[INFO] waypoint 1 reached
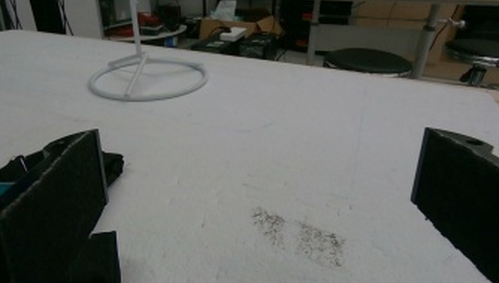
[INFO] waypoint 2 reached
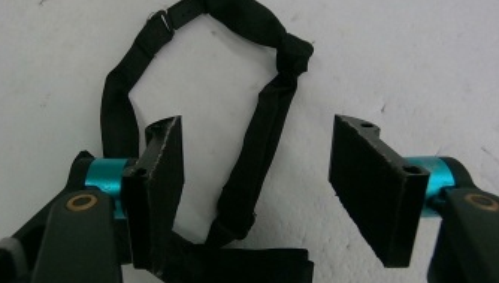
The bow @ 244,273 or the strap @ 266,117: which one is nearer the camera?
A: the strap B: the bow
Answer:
B: the bow
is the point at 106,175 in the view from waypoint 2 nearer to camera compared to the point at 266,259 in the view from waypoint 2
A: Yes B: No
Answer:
A: Yes
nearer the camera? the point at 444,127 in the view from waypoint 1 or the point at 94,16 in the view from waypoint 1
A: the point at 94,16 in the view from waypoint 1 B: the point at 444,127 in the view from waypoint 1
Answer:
B: the point at 444,127 in the view from waypoint 1
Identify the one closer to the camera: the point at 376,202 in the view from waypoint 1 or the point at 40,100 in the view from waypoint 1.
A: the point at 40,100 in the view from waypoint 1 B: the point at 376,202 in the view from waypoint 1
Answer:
B: the point at 376,202 in the view from waypoint 1
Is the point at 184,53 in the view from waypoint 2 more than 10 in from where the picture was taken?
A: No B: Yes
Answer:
A: No
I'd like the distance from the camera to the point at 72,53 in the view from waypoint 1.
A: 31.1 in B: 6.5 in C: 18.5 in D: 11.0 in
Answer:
C: 18.5 in
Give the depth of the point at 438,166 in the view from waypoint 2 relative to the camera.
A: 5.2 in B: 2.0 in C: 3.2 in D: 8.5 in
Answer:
C: 3.2 in
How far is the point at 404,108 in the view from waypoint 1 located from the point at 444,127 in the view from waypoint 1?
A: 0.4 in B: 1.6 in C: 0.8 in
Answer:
B: 1.6 in
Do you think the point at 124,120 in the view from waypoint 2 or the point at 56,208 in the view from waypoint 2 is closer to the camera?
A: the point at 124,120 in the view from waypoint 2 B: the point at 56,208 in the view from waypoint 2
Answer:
B: the point at 56,208 in the view from waypoint 2
